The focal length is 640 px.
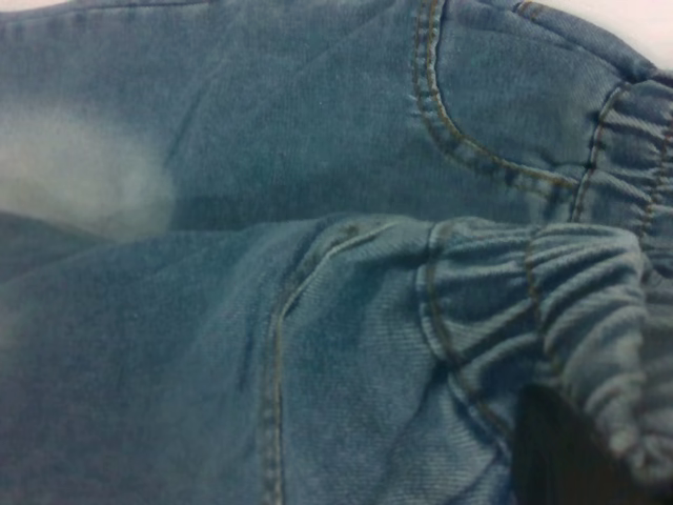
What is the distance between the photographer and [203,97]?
13.29 inches

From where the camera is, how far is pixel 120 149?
357mm

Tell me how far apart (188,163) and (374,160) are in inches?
4.13

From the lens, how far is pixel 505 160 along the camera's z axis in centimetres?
26.5

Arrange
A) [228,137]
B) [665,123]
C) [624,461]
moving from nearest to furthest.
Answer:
[624,461] → [665,123] → [228,137]

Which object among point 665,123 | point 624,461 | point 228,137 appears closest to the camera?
point 624,461

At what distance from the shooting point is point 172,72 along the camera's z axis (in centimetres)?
34.8

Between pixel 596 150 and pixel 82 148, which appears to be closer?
pixel 596 150

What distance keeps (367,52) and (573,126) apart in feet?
0.336

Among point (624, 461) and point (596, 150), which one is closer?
point (624, 461)

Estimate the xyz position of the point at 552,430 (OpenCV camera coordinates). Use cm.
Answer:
(3.6, 2.8, 10.4)

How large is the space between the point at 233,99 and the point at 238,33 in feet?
0.113

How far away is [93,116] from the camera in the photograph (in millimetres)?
369

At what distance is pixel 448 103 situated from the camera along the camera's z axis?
280mm

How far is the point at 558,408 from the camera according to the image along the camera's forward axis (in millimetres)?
113

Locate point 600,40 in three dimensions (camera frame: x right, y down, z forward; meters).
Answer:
(0.106, -0.086, 0.254)

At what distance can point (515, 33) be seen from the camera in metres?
0.270

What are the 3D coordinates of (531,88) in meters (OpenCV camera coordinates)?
(0.081, -0.069, 0.262)

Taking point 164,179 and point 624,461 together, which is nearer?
point 624,461

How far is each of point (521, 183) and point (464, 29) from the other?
0.074 meters

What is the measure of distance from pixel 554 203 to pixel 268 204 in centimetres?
13.5

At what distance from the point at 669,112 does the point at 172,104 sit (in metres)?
0.237

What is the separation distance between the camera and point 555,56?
258 mm
